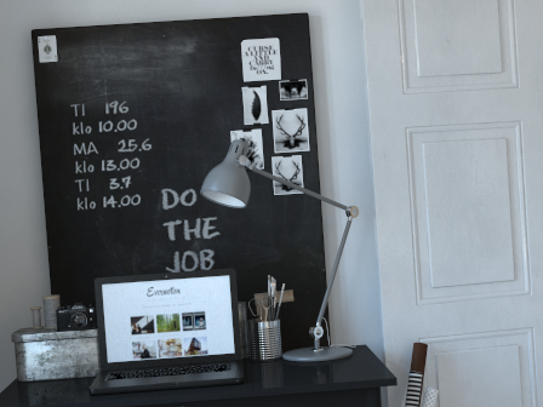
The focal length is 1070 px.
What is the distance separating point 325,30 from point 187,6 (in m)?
0.49

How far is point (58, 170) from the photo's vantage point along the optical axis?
3.68m

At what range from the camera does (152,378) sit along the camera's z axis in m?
3.16

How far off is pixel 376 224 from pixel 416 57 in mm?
583

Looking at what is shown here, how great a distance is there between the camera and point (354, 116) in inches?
149

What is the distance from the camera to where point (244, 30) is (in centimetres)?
371

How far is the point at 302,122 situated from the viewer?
3717mm

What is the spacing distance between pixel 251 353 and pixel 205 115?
83cm

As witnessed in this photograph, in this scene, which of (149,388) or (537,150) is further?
(537,150)

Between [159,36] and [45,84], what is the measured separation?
16.6 inches

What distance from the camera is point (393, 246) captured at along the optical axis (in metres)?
3.62

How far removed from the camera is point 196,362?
3.38 metres

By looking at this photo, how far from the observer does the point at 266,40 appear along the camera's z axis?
3.71 meters

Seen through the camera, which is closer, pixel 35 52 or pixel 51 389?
pixel 51 389

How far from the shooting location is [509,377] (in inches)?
146

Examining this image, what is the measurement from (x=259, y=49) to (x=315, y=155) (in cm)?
41

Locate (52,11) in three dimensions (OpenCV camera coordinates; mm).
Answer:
(-756, -663, 3728)

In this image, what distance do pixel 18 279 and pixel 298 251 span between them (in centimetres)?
98

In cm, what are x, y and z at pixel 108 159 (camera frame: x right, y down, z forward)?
(-56, -15, 369)

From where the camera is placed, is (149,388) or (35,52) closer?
(149,388)

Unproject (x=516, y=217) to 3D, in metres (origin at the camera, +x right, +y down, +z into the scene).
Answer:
(0.85, 0.05, 3.72)
